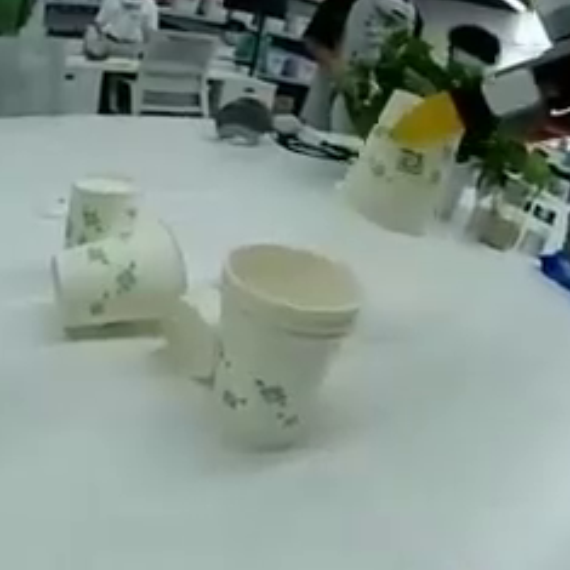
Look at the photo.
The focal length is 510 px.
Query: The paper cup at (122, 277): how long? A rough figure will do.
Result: 9 centimetres.
